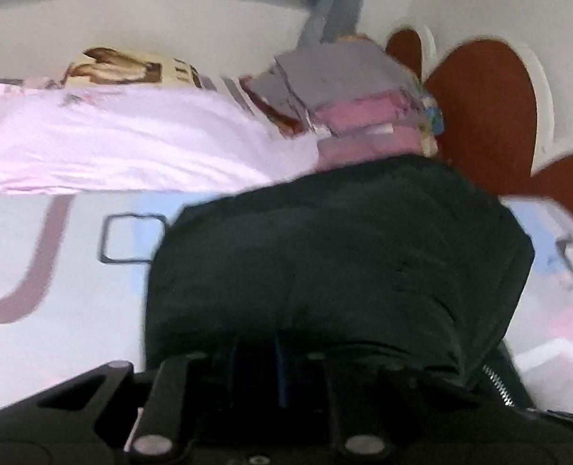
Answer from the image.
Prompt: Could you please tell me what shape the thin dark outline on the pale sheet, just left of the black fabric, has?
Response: It is roughly a rectangle with rounded corners.

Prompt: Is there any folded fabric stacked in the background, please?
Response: Yes, there is.

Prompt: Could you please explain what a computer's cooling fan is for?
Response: It moves air through the computer to carry heat away from its parts.

Prompt: How far away does the spot near (332, 258) sit from the point where this was shot?
Response: About 14.4 cm.

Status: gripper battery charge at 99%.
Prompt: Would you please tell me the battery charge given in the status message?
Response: 99%

Prompt: What distance separates the spot near (332, 258) from the patterned bedsheet near (4, 278)?
Response: About 26.3 cm.

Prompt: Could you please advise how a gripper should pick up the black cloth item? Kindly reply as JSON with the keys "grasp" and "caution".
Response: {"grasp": "pinch a raised fold or edge of the fabric", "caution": "lift slowly and avoid catching the sheet underneath"}

